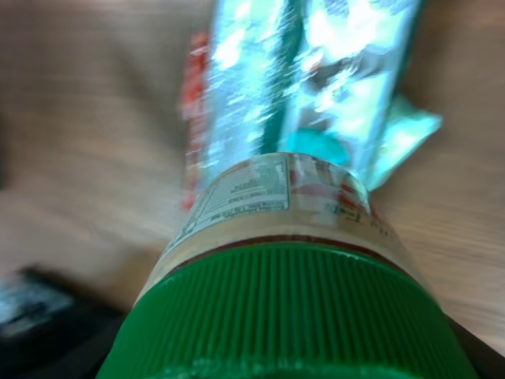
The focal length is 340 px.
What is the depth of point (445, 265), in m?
0.28
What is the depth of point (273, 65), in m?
0.24
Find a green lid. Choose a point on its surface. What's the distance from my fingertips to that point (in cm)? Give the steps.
Where the fingertips would meet: at (286, 314), depth: about 9.5 cm
Green lid: at (285, 310), depth: about 5.5 cm
Ahead = object depth - fingertip depth = 5.5 - 9.5 = -4.0 cm
Right of the fingertips: about 0.0 cm
Down from the fingertips: about -1.5 cm
Straight-line distance = sqrt(ahead^2 + right^2 + down^2) = sqrt((-4.0)^2 + 0.0^2 + (-1.5)^2) = 4.3 cm
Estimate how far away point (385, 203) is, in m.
0.28
